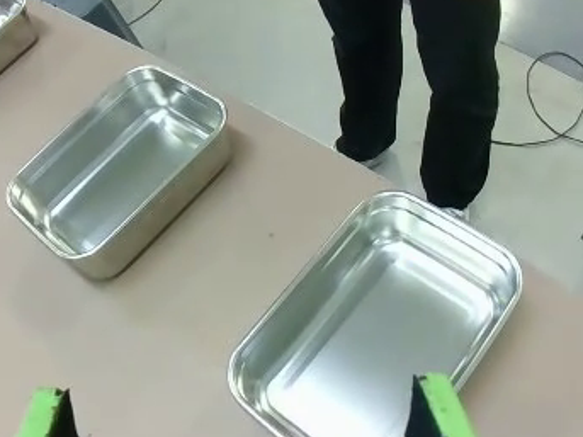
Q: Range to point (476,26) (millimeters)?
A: Roughly 963 millimeters from the viewpoint.
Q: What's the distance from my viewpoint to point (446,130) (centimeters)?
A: Maybe 122.2 centimeters.
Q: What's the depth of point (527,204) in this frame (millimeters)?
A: 1453 millimeters.
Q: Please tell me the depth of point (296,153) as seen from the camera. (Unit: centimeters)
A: 52.9 centimeters.
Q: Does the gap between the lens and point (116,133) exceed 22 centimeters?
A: yep
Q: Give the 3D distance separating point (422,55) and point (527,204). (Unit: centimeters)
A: They're about 56.9 centimeters apart.
